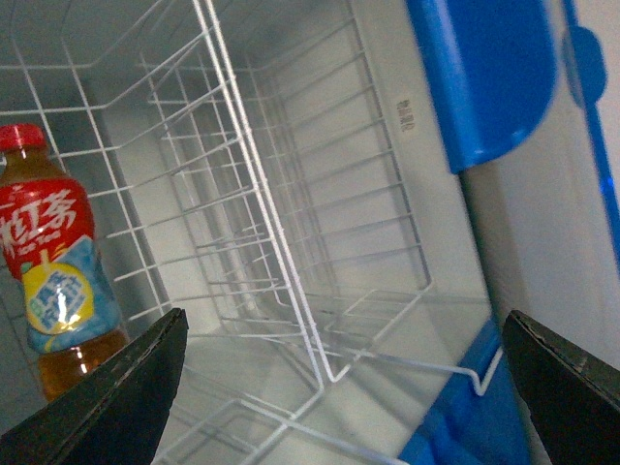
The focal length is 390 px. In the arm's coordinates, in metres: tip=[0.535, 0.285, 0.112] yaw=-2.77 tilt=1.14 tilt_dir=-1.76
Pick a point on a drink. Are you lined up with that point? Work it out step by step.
Drink: at (53, 262)
Going straight down, the gripper lands at: (33, 352)
Gap right in the picture ≈ -0.005 m (as if seen from straight overhead; perspective puts the point's pixel right of the landing spot)
Gap up in the picture ≈ 0.059 m
Picture right, in the arm's axes = (cos(yaw), sin(yaw)) = (cos(-2.77), sin(-2.77)) = (-0.932, -0.363)
Picture up, in the arm's axes = (-sin(yaw), cos(yaw)) = (0.363, -0.932)
Move = gap right * picture right + gap up * picture up = -0.005 * (-0.932, -0.363) + 0.059 * (0.363, -0.932) = (0.026, -0.053) m
Target = tip + move = (0.535, 0.285) + (0.026, -0.053) = (0.561, 0.232) m
Distance to move = sqrt(0.026^2 + (-0.053)^2) = 0.059 m
Lined up (within 0.02 m)? 0.059 >= 0.02, so no
